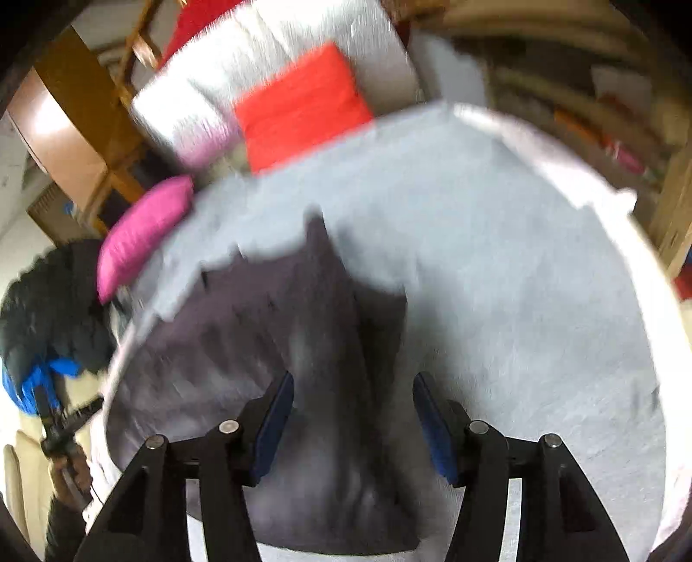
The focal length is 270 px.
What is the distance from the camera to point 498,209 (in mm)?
242

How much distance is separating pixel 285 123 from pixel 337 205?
1.589 ft

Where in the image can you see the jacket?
[277,329]

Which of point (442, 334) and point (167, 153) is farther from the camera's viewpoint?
point (167, 153)

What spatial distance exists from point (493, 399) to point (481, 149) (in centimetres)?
33.9

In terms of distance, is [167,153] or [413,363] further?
[167,153]

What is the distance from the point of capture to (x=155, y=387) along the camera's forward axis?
31.9 cm

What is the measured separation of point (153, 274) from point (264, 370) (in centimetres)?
64.9

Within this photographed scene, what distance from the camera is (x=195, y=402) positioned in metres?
0.261

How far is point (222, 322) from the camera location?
30.4 cm

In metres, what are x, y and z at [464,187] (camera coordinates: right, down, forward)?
(0.134, -0.142, 0.281)

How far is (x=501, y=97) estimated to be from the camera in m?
0.570

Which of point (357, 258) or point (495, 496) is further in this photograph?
point (357, 258)

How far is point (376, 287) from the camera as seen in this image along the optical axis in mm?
256

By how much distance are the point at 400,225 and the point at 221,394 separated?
0.885 ft

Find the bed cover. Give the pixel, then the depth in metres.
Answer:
(519, 303), 0.184 metres

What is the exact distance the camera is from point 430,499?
0.144 m

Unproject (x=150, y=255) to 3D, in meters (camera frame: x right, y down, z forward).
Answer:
(-0.593, -0.147, 0.611)

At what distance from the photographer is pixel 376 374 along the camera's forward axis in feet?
0.678
